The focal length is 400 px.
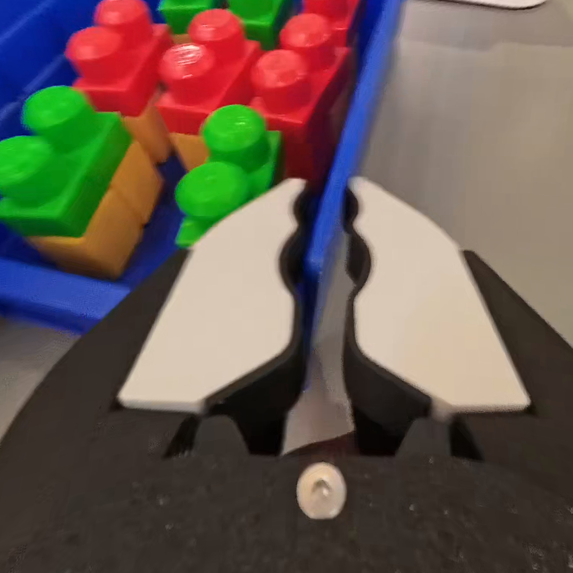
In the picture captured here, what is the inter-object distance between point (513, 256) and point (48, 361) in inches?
9.40

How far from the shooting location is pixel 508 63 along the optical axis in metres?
0.262

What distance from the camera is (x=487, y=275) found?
0.277ft

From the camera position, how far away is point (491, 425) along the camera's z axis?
6.2 cm

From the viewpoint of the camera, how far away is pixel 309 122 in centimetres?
18.3

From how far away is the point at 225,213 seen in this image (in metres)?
0.147

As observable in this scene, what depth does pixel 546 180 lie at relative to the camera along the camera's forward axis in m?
0.217

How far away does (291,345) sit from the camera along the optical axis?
75 mm

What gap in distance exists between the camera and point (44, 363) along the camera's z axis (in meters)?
0.215

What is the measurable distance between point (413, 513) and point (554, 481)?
2.1 cm

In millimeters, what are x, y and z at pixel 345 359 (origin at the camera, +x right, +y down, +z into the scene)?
(12, 14, 84)

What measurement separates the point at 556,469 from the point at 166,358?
0.062 m

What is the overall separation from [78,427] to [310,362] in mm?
136

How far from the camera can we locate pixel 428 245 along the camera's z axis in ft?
0.306

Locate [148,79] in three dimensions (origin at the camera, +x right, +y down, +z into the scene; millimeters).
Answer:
(-77, -118, 217)

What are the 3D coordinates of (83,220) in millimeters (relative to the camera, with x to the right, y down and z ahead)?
(-91, -33, 190)
